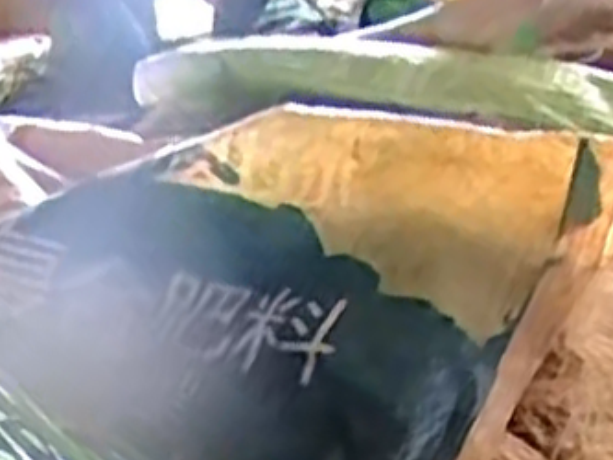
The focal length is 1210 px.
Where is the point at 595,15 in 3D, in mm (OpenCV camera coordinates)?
(281, -208, 1206)

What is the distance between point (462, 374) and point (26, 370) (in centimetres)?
35.4

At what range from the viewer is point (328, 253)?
895 mm

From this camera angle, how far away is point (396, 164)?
0.877 metres

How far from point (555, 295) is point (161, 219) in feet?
0.959

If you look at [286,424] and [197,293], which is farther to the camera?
[197,293]

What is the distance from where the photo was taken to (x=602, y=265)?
2.779 feet

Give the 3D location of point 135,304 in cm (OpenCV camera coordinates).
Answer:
(-13.2, 5.7, 92.5)

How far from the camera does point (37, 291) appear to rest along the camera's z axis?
3.072 feet

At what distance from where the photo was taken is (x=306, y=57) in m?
1.095

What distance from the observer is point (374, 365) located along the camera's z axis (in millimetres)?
817

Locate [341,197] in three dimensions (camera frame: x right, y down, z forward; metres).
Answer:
(0.025, -0.023, 0.884)

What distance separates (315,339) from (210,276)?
0.111 metres

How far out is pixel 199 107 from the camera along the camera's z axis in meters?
1.170

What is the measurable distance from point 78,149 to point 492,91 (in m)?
0.704

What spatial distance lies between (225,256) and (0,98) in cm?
180.9

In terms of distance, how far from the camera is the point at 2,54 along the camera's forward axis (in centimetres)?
279.5

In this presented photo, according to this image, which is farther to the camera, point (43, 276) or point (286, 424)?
point (43, 276)

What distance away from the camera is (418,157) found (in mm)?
872

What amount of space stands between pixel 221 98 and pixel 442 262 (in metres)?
0.373

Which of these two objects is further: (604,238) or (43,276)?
(43,276)
